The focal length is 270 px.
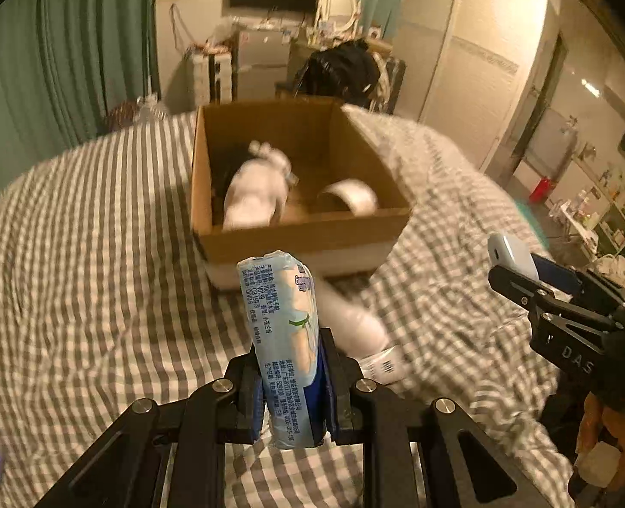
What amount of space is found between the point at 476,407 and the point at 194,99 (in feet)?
6.437

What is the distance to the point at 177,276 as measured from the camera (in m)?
0.259

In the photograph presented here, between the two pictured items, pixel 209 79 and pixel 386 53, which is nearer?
pixel 209 79

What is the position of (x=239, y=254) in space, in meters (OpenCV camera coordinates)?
(-0.057, 0.000, 0.200)

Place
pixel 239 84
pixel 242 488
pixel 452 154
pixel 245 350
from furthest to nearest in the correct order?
pixel 239 84
pixel 452 154
pixel 245 350
pixel 242 488

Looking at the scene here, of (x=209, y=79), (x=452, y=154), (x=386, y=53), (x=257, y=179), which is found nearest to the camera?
(x=257, y=179)

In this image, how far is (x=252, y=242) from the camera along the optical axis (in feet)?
0.633

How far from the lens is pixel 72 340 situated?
0.187 m

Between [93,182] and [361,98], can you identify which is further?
[361,98]

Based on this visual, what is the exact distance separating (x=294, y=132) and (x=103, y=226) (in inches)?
11.61

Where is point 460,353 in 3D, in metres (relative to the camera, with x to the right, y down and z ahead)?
(0.158, 0.101, 0.234)

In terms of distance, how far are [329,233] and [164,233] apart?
21.0cm

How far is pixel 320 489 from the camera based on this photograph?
0.141 meters

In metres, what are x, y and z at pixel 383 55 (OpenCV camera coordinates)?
(0.650, -1.728, 1.774)

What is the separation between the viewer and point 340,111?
1.033 ft

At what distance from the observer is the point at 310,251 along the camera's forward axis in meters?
0.221

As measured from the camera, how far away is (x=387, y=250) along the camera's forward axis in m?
0.254

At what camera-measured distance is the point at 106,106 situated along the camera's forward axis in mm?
1394

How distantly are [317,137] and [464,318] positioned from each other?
12.47 inches

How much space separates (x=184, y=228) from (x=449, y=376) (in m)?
0.335

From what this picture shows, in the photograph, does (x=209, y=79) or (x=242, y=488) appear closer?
(x=242, y=488)

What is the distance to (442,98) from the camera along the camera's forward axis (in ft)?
6.406

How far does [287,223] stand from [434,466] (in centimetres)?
16.7
